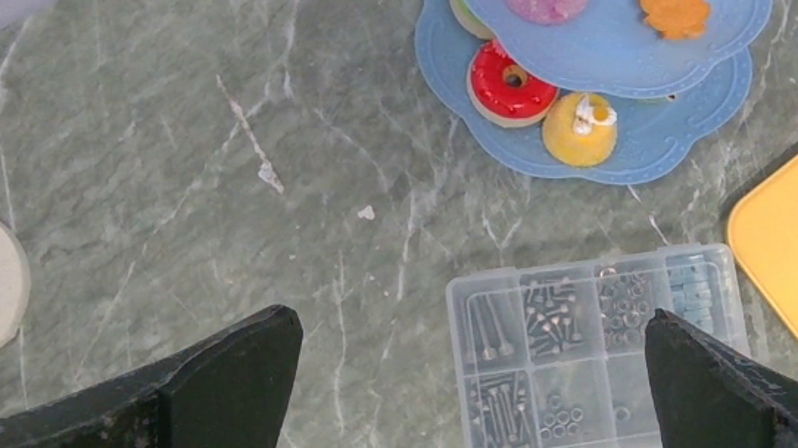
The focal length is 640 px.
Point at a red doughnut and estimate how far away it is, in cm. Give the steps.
Position in the image: (511, 96)
Endpoints: (471, 64), (541, 118)
Size in the image = √((541 - 471)² + (118 - 64)²) = 88 px
True size ≈ 6.4 cm
Depth = focal length × true size / size in the image = 640 × 6.4 / 88 = 46.5 cm
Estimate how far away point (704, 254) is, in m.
0.45
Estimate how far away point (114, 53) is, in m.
0.48
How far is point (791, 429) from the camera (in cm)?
7.9
